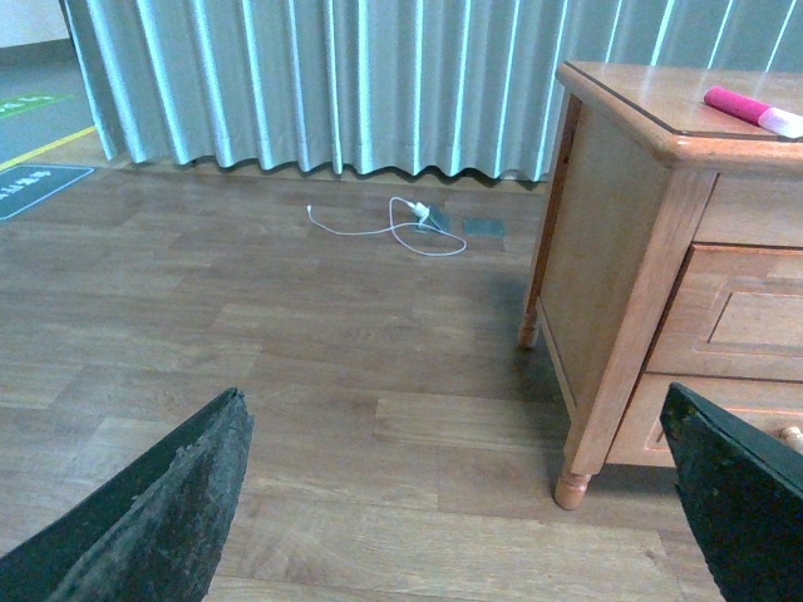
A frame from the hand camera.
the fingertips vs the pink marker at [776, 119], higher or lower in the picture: lower
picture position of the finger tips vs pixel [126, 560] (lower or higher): higher
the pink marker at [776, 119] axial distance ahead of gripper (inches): 13.3
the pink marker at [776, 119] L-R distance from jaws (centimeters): right by 28.9
